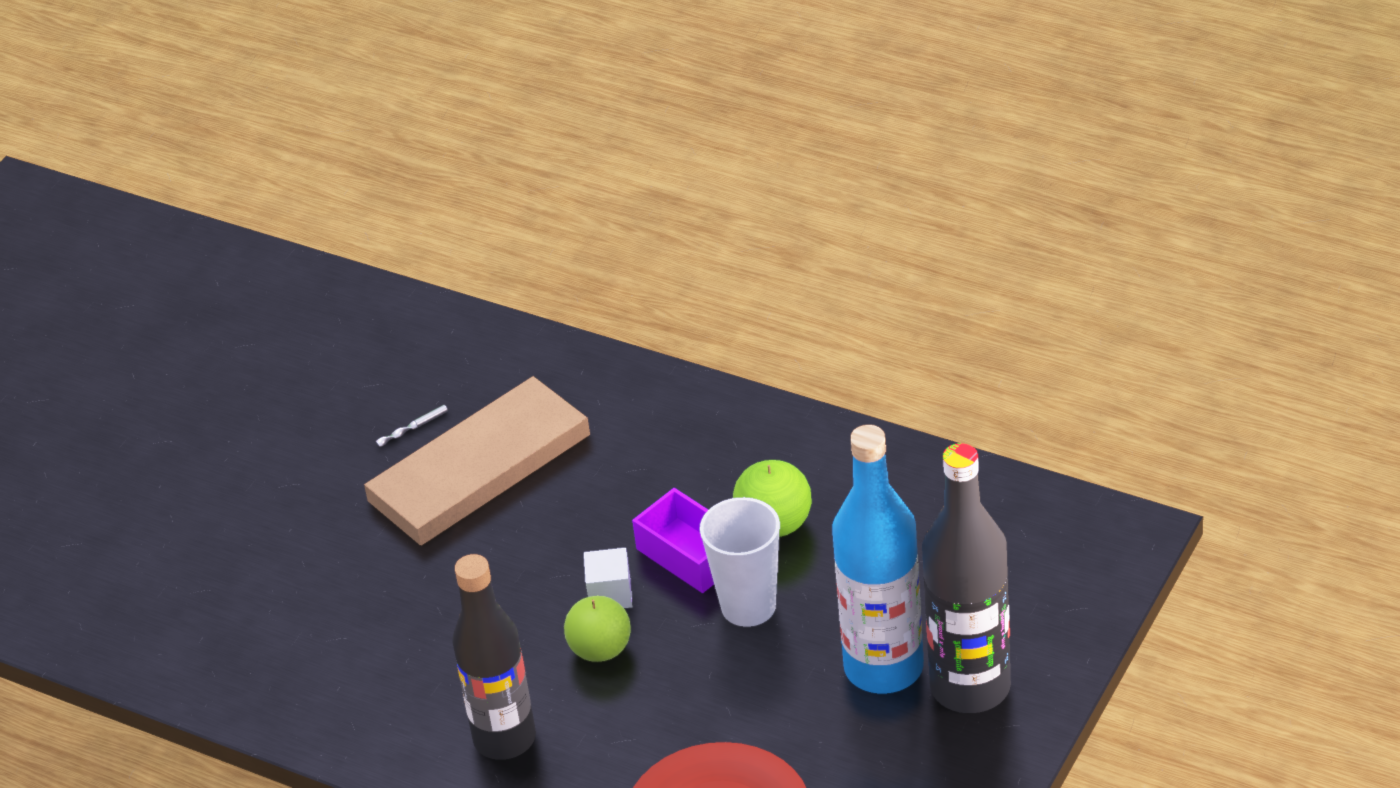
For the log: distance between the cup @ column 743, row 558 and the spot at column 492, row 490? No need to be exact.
1 foot
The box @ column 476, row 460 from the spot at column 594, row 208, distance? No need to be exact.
5 feet
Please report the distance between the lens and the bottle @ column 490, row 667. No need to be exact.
10 feet
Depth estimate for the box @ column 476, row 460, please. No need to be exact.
11 feet
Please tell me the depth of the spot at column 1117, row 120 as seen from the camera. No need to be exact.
16 feet
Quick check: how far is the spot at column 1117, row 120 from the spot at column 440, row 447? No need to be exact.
6 feet
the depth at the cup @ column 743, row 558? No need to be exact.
10 feet
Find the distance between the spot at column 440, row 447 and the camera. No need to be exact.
11 feet
